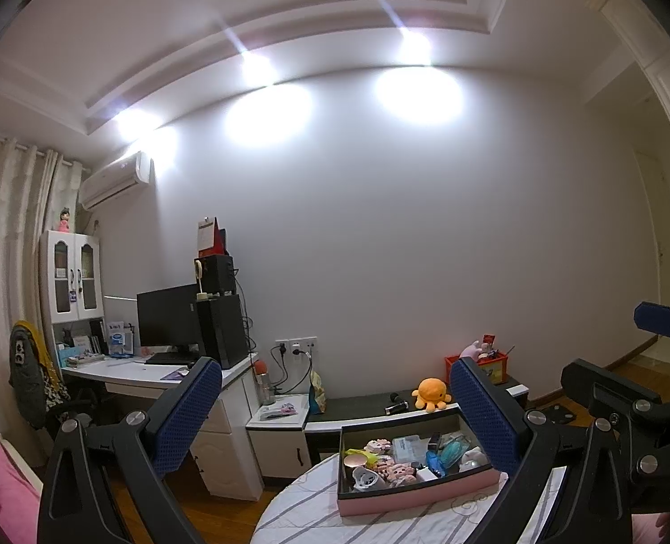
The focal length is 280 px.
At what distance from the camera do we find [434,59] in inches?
58.93

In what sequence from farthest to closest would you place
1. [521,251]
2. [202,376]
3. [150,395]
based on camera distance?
[521,251], [150,395], [202,376]

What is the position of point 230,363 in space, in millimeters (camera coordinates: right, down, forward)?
(-535, 467, 1283)

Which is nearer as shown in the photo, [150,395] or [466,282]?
[150,395]

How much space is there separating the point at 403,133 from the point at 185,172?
150.9 centimetres

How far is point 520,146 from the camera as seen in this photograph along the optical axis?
1499 millimetres

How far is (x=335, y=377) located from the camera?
1.536 m

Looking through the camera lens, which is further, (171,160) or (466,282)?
(171,160)

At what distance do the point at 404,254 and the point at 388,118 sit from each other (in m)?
0.905

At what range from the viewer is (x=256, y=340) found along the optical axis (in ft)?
5.191

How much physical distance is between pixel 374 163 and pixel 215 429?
1.677 m

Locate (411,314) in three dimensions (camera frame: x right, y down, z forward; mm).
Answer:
(435, 242, 1517)

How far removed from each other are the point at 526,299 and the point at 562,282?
14.44 inches

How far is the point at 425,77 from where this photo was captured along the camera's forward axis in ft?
5.153

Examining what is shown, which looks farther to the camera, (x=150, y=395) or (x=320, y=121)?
(x=320, y=121)

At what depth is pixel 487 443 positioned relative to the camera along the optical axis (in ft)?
0.230

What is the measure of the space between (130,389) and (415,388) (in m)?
1.627

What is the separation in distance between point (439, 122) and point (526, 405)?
179.9cm

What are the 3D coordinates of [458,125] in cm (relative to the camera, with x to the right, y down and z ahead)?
(82.9, -99.3, 154.0)

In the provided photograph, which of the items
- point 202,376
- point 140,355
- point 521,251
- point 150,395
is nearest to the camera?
point 202,376

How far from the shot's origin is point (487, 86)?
1532 millimetres

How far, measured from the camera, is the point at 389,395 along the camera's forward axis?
1454 millimetres

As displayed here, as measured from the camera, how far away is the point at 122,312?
170.8 centimetres
